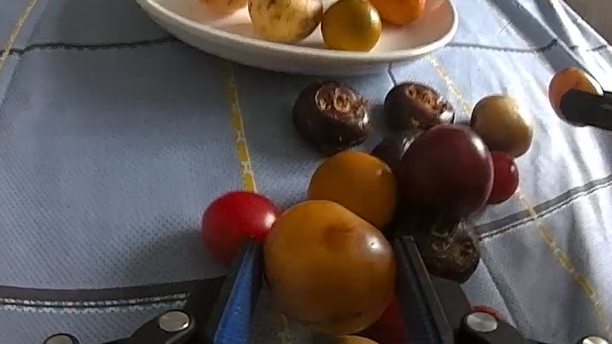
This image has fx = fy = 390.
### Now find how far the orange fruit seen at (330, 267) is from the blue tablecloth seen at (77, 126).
About 155 millimetres apart.

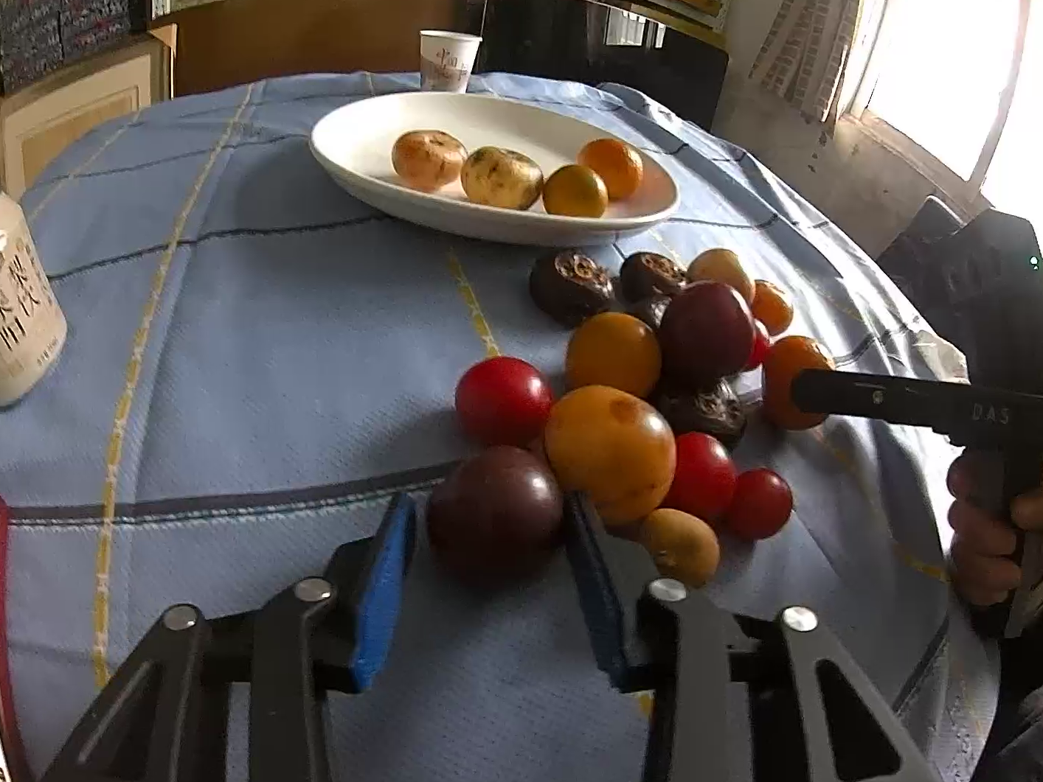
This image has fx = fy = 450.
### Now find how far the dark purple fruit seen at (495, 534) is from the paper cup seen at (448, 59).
About 509 millimetres apart.

